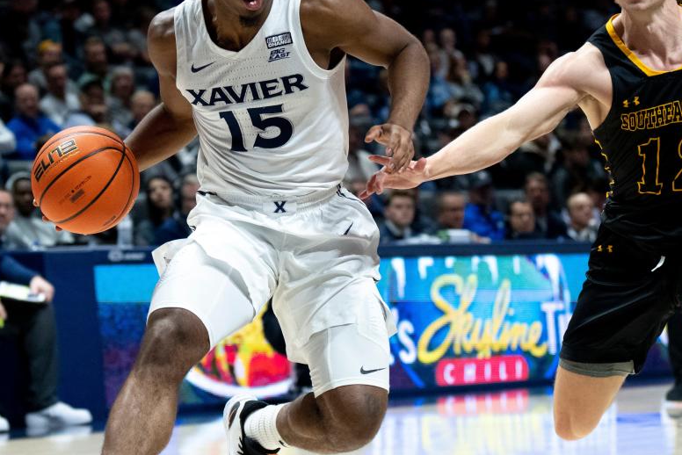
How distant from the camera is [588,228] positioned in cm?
1357

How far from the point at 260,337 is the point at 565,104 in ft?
21.4

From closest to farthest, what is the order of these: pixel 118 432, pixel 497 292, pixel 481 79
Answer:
1. pixel 118 432
2. pixel 497 292
3. pixel 481 79

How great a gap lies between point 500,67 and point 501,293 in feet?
19.6

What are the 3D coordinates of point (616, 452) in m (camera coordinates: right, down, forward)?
(1.50, 1.23, 7.77)

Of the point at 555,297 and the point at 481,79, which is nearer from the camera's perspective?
the point at 555,297

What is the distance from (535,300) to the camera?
12633 mm

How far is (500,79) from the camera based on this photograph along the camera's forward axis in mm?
17808

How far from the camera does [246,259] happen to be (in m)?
4.63

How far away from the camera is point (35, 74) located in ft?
44.3

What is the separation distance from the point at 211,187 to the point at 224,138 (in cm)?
19

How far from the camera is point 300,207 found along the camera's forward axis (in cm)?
481

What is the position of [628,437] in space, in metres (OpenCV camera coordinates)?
(1.71, 1.25, 8.49)

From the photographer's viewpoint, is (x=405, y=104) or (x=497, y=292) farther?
(x=497, y=292)

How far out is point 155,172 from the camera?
41.4 ft

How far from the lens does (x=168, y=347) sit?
4214 mm

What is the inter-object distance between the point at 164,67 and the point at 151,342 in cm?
113

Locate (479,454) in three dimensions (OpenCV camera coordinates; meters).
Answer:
(0.76, 1.25, 7.87)

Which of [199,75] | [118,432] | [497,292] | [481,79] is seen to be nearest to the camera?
[118,432]

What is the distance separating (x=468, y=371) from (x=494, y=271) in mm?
894

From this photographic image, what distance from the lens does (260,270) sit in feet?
15.3

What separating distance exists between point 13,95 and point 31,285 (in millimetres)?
3526

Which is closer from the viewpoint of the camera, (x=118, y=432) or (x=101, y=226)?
(x=118, y=432)
